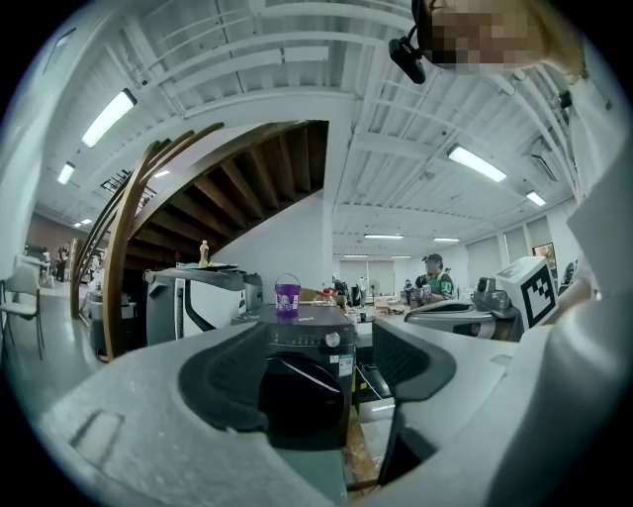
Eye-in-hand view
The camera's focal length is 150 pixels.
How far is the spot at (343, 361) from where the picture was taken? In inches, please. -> 22.3 in
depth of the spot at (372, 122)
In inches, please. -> 49.7 in
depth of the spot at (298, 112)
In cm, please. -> 97.9 cm
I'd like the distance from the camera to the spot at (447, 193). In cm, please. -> 222.8 cm
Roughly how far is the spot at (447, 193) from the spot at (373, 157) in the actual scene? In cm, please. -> 179.6 cm
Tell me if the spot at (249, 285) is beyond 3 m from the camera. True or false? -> False
